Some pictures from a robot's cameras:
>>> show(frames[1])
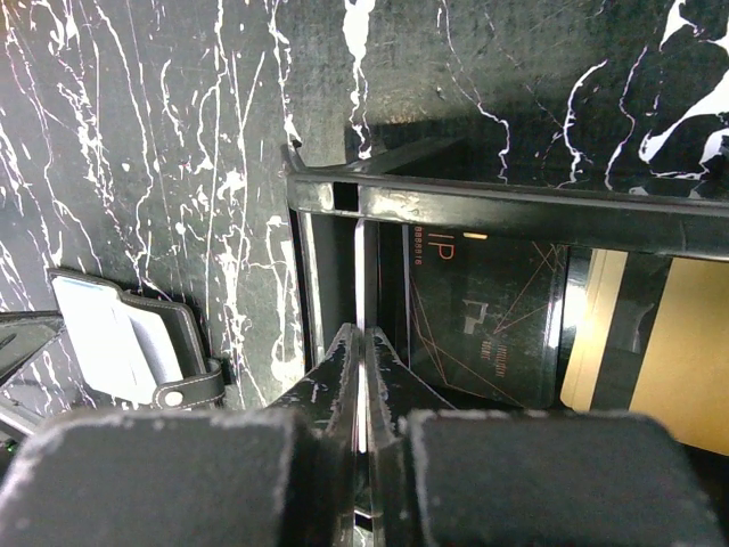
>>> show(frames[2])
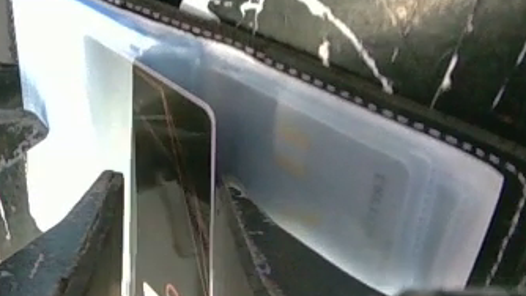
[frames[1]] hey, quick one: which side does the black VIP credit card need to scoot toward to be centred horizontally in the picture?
Left
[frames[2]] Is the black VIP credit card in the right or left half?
Left
